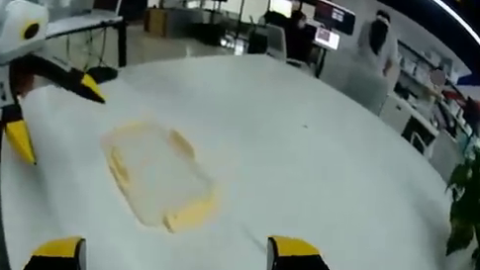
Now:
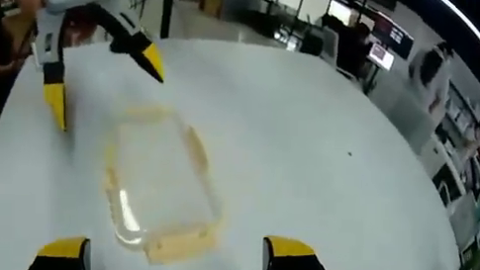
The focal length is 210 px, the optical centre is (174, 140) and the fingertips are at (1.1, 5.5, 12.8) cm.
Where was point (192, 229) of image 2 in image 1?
[195, 202]
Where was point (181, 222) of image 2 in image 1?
[185, 198]
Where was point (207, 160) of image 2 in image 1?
[193, 151]
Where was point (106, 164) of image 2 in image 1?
[113, 170]
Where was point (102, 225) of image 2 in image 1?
[124, 213]
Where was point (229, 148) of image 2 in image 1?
[206, 141]
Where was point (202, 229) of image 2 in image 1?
[203, 200]
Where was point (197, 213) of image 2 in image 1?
[195, 190]
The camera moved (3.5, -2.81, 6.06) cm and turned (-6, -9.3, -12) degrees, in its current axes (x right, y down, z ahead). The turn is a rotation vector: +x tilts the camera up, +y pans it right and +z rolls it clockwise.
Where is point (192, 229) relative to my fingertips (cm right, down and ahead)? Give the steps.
In image 1: (195, 202)
Lens distortion: too large to triangulate
Depth ≈ 18.8 cm
Right of the camera ≈ 1.8 cm
Down from the camera ≈ 8.6 cm
From the fingertips = (right, down, depth) - fingertips = (1.8, 8.6, 18.8) - (1.1, 5.5, 12.8) = (0.7, 3.1, 6.0) cm
Would the fingertips close on that exact spot? no
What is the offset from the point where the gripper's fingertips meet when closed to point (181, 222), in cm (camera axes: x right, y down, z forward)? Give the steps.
In image 1: (185, 198)
Lens distortion: small
Without the rotation = (185, 198) rotated by (6, 9.3, 12) degrees = (209, 180)
Shift in y = 180 - 222 = -42 px
Pixels from centre = 180 - 140 = 40 px
Depth = (focal length * move down - pixels from centre * move ahead) / shift = (210 * (-2.81) - 40 * 6.06) / (-42) = (-590.1 - 242.4) / (-42) = -832.5 / (-42) = 19.8 cm
Right of the camera ≈ 0.8 cm
Down from the camera ≈ 8.2 cm
From the fingertips = (right, down, depth) - fingertips = (0.8, 8.2, 19.8) - (1.1, 5.5, 12.8) = (-0.3, 2.7, 7.0) cm
Would the fingertips close on that exact spot? no
